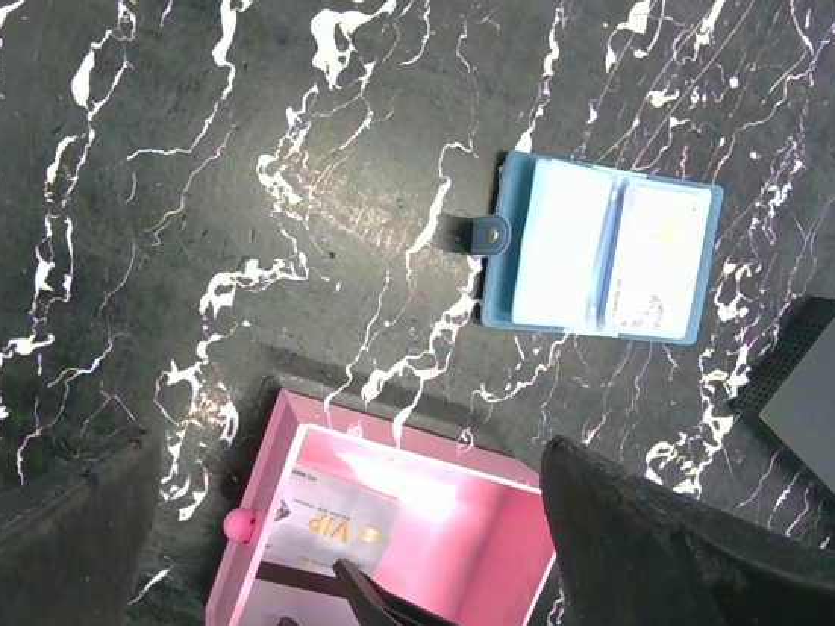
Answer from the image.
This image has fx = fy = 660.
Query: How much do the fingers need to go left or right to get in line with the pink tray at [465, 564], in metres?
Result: right: 0.074
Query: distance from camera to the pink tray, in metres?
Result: 0.435
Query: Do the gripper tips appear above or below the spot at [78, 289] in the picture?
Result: below
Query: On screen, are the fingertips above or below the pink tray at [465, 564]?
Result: above
